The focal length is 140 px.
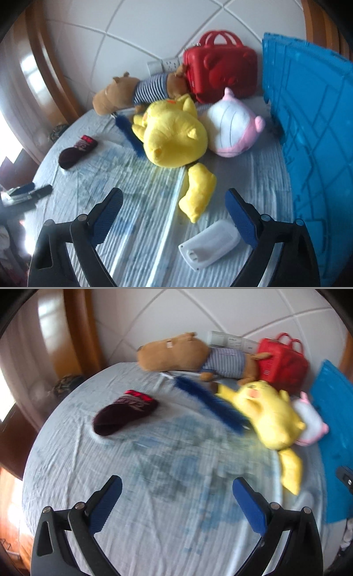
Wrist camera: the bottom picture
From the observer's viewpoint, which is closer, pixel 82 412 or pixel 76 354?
pixel 82 412

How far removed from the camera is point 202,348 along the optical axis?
1.351 feet

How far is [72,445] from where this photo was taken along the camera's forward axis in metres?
0.330

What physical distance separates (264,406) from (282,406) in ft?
0.162

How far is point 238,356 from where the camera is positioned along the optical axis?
0.402m

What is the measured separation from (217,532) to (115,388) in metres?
0.574

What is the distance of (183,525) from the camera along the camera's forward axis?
226 mm

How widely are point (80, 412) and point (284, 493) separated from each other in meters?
0.705

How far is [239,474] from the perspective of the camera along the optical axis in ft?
0.937

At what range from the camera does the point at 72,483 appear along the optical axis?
0.860 ft

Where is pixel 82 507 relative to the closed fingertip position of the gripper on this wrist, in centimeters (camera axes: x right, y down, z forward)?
(-5.9, 0.9, -6.9)

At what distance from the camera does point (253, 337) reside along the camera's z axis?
0.448m

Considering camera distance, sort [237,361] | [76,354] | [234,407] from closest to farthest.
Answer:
[234,407]
[237,361]
[76,354]

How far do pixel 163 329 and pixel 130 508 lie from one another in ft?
2.452

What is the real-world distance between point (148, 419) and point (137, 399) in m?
0.071

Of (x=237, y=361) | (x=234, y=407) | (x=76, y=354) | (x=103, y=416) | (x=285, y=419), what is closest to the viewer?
(x=285, y=419)

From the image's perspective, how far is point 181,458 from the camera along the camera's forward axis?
0.313m

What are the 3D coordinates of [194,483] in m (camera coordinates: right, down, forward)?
(0.040, 0.099, 0.279)

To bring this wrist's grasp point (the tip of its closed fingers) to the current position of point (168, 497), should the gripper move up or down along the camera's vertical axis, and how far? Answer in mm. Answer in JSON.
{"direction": "down", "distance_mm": 89}

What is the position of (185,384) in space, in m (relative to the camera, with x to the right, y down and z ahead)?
(0.033, -0.185, 0.455)

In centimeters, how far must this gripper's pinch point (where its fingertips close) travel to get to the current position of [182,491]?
15.9

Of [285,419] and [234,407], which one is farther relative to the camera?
[234,407]

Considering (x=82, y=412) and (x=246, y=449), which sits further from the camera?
(x=82, y=412)

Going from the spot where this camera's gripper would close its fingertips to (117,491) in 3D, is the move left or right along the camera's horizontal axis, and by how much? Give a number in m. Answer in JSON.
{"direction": "left", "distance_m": 0.048}

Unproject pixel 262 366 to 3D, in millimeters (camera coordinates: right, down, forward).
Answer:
(347, -282, 405)

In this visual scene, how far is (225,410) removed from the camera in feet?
1.233

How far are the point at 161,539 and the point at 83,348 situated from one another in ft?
3.083
